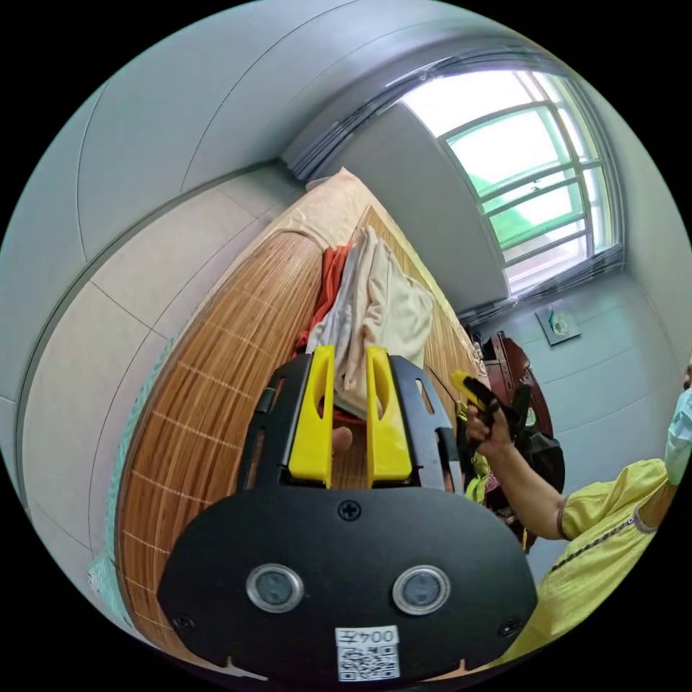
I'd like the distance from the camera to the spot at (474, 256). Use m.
Around 1.75 metres
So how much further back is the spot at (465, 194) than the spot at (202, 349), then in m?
Around 1.07 metres
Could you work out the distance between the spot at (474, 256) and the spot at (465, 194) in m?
Around 0.68 metres
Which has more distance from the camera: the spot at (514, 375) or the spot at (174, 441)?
The spot at (514, 375)
